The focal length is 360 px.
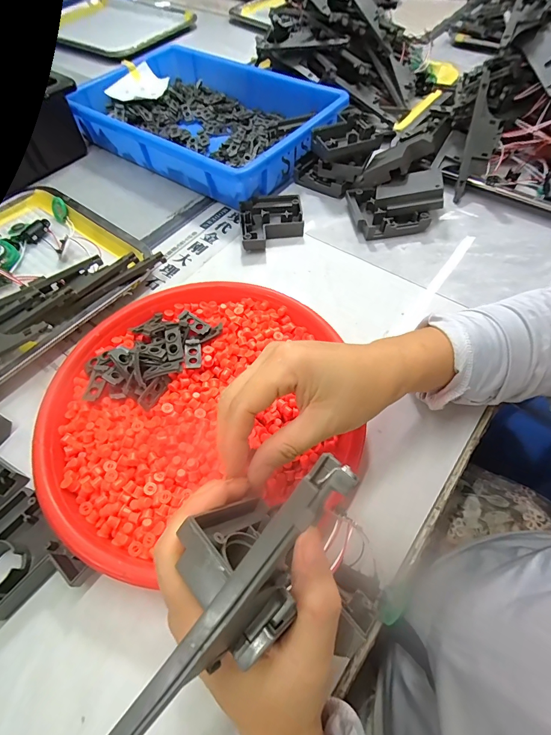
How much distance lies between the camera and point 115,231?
0.43 m

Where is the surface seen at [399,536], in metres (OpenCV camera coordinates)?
(0.089, 0.121, 0.256)

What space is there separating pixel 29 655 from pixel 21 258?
399 millimetres

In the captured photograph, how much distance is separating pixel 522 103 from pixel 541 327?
0.38m

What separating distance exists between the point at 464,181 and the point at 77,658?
23.32 inches

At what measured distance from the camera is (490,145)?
17.28 inches

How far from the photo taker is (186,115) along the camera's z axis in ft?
1.95

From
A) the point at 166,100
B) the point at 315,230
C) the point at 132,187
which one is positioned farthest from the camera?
the point at 166,100

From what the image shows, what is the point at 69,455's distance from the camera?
0.28 m

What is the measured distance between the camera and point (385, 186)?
44.0 centimetres

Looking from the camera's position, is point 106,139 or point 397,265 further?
point 106,139

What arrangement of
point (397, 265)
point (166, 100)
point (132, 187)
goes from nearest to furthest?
point (397, 265), point (132, 187), point (166, 100)

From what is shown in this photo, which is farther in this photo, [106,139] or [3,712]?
[106,139]

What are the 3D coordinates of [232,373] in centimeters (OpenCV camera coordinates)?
(-3.7, 0.5, 31.3)

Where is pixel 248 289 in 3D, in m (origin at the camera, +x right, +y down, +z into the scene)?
(-0.026, -0.077, 0.352)

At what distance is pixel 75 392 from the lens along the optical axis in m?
0.31

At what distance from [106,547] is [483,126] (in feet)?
1.90

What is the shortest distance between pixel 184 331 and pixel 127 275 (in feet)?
0.35

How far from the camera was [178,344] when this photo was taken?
1.020 feet

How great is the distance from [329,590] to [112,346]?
27.8 cm

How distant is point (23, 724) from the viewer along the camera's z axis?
0.21 m

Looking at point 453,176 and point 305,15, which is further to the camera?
point 305,15

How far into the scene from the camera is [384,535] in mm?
255
